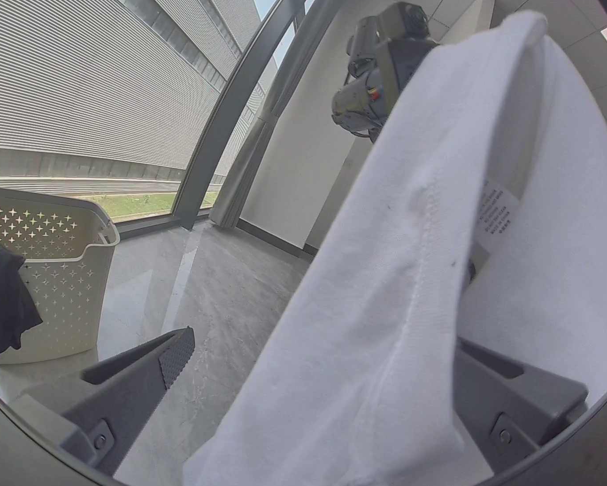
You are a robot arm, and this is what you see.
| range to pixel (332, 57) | 1734 mm |
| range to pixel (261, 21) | 1142 mm |
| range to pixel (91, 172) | 668 mm |
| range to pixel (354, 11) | 1593 mm |
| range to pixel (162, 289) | 819 mm |
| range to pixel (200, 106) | 1158 mm |
